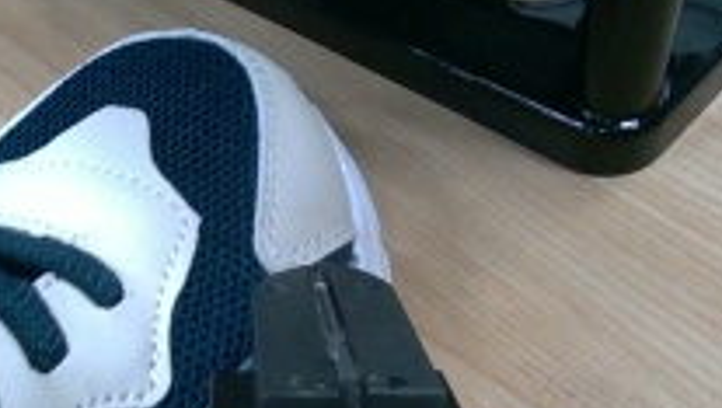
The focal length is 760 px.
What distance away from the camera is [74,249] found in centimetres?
11.6

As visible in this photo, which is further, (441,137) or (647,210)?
(441,137)

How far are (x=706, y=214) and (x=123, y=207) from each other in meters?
0.118

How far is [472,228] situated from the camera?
17.1cm

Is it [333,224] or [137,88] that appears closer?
[333,224]

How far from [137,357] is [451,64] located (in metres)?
0.119

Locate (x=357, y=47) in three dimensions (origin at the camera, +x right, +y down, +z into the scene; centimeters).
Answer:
(-0.2, -4.1, 20.7)

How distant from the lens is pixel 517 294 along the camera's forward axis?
15.9 centimetres

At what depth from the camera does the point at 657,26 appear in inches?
6.02

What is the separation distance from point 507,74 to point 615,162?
3.1 cm

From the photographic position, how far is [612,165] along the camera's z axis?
17.3cm

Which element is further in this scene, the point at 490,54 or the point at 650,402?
the point at 490,54

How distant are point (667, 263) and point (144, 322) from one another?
4.30 inches

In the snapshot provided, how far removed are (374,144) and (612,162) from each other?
53mm

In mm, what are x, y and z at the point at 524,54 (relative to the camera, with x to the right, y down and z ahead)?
(37, -34, 186)

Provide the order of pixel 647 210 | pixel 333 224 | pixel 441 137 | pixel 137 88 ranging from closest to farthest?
1. pixel 333 224
2. pixel 137 88
3. pixel 647 210
4. pixel 441 137

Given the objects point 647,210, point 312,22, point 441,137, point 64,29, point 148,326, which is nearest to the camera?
point 148,326

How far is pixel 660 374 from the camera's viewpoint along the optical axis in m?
0.145

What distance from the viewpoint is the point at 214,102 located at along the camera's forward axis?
0.122 meters

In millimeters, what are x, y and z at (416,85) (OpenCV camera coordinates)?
(13, -29, 199)

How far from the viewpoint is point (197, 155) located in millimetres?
121

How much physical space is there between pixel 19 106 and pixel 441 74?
124 millimetres

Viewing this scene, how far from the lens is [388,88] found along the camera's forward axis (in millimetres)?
203
